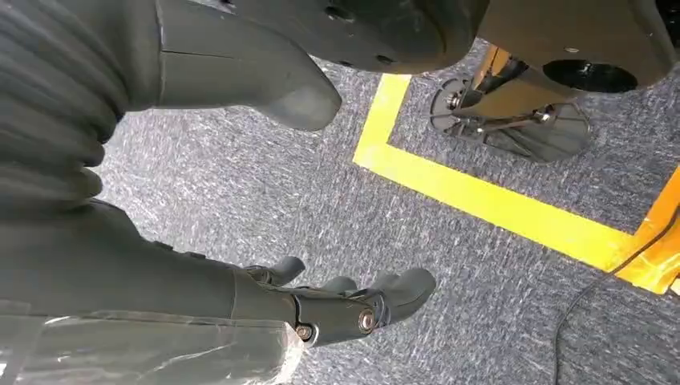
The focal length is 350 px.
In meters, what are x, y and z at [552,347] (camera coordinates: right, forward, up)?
(0.340, 0.550, -0.244)

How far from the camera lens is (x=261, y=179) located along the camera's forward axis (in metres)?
0.91

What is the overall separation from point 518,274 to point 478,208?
0.13 m

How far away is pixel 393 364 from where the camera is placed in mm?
701

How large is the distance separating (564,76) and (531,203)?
1.284 feet

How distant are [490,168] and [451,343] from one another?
12.85 inches

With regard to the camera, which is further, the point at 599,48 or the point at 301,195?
the point at 301,195

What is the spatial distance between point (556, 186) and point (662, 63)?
1.387ft

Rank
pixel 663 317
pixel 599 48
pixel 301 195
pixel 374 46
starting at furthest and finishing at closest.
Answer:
pixel 301 195 → pixel 663 317 → pixel 599 48 → pixel 374 46

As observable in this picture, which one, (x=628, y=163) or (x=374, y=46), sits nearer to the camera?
(x=374, y=46)

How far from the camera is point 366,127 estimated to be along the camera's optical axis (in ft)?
2.43

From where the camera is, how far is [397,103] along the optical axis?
0.70m

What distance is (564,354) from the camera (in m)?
0.54

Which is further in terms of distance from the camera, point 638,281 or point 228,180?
point 228,180

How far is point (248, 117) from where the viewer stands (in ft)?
3.08

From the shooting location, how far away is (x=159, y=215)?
1177 millimetres

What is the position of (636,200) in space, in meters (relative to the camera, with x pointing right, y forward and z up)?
(0.426, 0.494, -0.007)

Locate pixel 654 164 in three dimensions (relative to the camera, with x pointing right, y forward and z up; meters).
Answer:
(0.442, 0.484, 0.043)

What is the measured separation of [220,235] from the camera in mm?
998

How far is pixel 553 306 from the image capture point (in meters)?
0.55

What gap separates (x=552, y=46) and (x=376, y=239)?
1.862ft

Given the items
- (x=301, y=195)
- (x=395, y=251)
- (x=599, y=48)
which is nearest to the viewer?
(x=599, y=48)

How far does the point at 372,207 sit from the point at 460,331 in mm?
288
